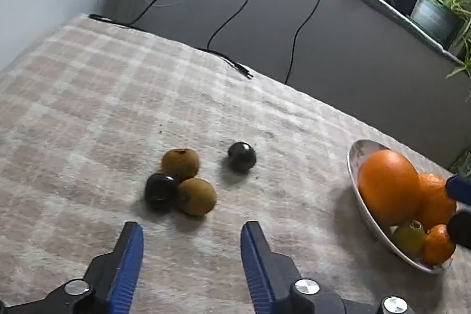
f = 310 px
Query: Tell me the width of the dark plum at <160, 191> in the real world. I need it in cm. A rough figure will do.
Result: 2
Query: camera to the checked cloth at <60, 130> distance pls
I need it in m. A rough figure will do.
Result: 0.21
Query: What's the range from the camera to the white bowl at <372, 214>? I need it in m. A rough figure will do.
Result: 0.24
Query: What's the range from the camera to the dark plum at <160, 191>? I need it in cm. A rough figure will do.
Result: 19
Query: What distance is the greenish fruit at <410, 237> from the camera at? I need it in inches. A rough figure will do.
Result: 8
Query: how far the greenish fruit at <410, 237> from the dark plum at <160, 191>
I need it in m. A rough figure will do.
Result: 0.22
